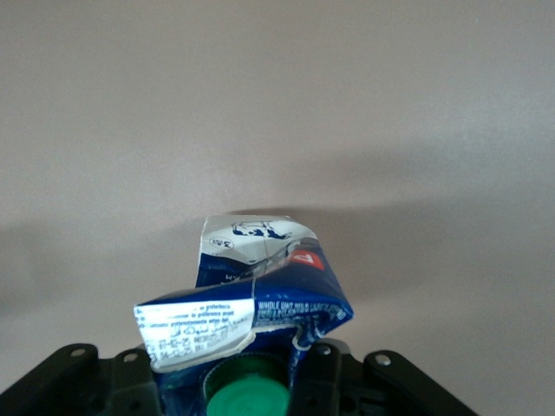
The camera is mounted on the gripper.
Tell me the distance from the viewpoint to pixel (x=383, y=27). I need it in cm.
From where the picture was taken, pixel (x=383, y=27) is about 30.3 cm away.

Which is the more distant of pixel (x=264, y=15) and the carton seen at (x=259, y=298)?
Of pixel (x=264, y=15) and the carton seen at (x=259, y=298), the more distant from the viewpoint is pixel (x=264, y=15).

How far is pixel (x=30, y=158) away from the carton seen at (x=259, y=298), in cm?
The carton seen at (x=259, y=298) lies at a distance from pixel (x=30, y=158) of about 32.5 cm.

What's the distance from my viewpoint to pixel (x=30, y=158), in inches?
The camera is separated from pixel (x=30, y=158) by 12.6 in.

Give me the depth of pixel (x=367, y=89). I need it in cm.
Measured from the camera, pixel (x=367, y=89) is 30.9 cm away.

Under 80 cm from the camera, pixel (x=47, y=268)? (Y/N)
Y

